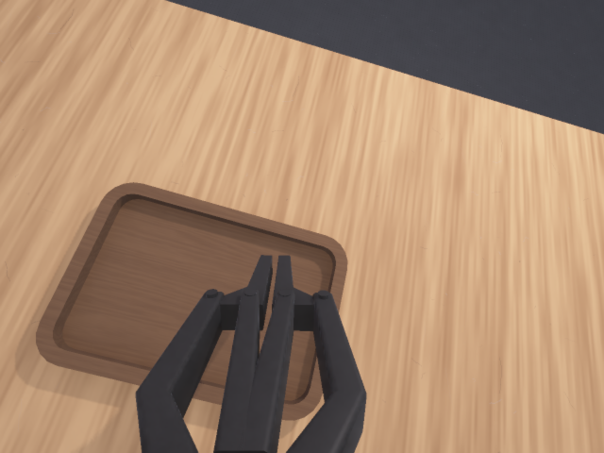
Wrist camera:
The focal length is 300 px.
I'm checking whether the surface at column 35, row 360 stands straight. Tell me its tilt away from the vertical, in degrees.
90
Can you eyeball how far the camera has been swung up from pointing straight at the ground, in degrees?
19
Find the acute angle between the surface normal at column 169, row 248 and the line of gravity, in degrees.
0
